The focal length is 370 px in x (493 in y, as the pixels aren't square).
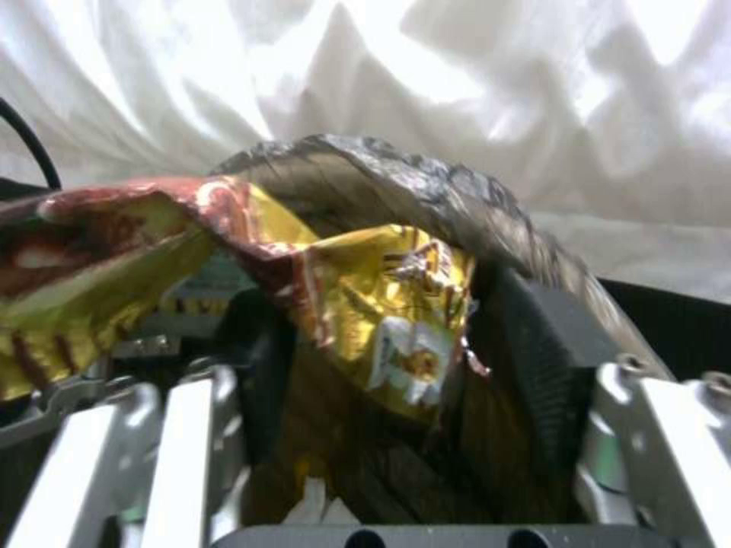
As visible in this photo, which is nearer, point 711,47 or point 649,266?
point 711,47

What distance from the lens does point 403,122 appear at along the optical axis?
0.25 metres

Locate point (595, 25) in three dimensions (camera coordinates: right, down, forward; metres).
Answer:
(0.125, -0.102, 0.201)

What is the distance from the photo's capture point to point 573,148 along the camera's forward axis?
232 mm

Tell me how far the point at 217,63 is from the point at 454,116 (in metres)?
0.16

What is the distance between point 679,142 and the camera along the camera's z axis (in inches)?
8.31

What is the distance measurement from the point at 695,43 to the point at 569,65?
0.06m

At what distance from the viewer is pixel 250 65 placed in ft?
0.82

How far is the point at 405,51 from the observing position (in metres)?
0.24

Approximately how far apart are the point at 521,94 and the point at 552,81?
18mm

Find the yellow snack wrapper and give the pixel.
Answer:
(381, 304)

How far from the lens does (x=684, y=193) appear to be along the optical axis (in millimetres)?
227

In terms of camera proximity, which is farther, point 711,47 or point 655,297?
point 655,297

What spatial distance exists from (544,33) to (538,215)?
9.1cm

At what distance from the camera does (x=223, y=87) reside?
25.5 centimetres

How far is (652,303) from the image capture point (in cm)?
26.6

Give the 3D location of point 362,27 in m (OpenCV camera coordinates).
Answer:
(-0.003, -0.123, 0.247)
